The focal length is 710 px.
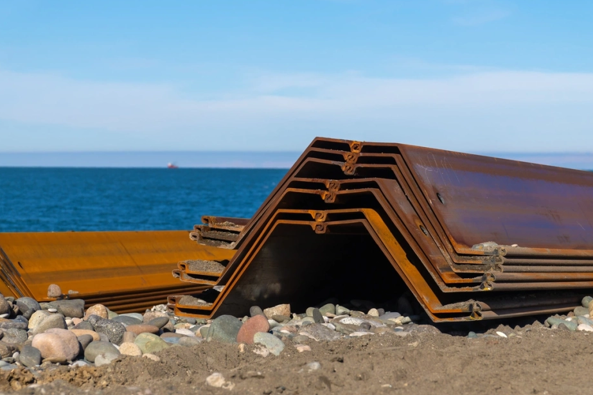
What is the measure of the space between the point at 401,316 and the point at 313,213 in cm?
143

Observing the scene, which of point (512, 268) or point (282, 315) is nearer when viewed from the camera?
point (512, 268)

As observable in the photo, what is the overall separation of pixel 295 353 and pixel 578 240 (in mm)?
3800

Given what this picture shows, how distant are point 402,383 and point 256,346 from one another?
47.9 inches

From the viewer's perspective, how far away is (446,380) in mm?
4415

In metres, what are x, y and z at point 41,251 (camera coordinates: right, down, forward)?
(-3.08, 0.65, 8.59)

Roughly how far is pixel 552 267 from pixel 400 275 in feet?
5.19

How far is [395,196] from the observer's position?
5855 millimetres

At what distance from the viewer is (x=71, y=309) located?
7010 millimetres

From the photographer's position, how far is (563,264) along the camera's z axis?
6490 mm

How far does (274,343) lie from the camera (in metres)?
5.14

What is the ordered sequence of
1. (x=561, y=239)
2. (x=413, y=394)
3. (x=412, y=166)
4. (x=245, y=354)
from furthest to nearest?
(x=561, y=239) → (x=412, y=166) → (x=245, y=354) → (x=413, y=394)

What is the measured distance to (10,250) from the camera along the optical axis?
827cm

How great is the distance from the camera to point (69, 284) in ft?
26.7

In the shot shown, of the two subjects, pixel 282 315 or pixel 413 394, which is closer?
pixel 413 394

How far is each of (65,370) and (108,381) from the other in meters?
0.35

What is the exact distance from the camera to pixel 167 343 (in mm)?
5300

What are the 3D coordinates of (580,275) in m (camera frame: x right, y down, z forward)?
(2.64, 0.72, 6.55)

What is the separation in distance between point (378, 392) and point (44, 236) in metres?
5.89

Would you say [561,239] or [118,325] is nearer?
[118,325]

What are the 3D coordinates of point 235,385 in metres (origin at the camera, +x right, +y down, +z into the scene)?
(-0.37, 1.14, 4.30)

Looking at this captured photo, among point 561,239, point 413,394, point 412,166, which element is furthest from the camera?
point 561,239

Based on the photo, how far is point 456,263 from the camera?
565cm
